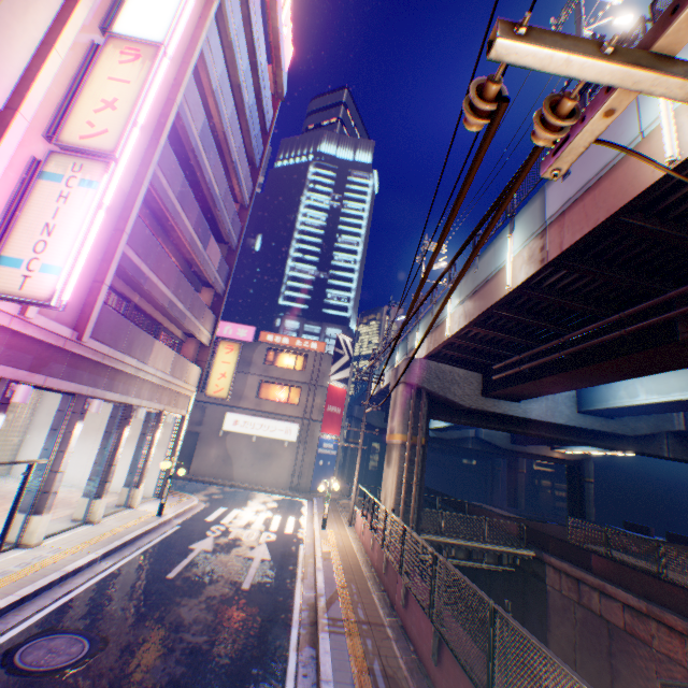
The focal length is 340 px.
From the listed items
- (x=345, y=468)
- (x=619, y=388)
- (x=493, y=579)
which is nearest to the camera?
(x=619, y=388)

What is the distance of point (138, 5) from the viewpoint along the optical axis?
8.77 meters

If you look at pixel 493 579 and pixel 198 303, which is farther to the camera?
pixel 493 579

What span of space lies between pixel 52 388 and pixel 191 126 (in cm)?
1081

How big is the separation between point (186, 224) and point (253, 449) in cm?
1946

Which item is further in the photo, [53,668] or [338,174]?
[338,174]

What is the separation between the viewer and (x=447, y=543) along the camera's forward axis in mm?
19297

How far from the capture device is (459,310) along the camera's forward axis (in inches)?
575

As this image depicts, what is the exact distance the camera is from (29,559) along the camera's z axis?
28.7 ft

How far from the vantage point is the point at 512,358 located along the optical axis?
15.6 m

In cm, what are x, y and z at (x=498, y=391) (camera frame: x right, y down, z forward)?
(784, 243, 1748)

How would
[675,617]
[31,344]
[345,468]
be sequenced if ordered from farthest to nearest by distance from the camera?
[345,468] → [675,617] → [31,344]

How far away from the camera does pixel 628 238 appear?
8.06m

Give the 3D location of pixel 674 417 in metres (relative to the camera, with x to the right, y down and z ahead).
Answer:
(18.66, 4.16, 19.42)

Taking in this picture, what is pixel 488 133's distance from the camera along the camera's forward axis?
134cm

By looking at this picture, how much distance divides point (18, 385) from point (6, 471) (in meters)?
13.9

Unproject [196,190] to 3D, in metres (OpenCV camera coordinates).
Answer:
(-7.48, -7.75, 17.41)

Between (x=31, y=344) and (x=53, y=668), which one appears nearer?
(x=53, y=668)

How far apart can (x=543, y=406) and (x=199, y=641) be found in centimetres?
1848

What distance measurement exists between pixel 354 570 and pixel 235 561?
13.1 feet

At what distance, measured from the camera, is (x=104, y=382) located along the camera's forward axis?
11.3 m

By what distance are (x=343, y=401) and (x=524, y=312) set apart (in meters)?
21.8

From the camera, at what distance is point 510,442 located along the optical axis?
44406mm
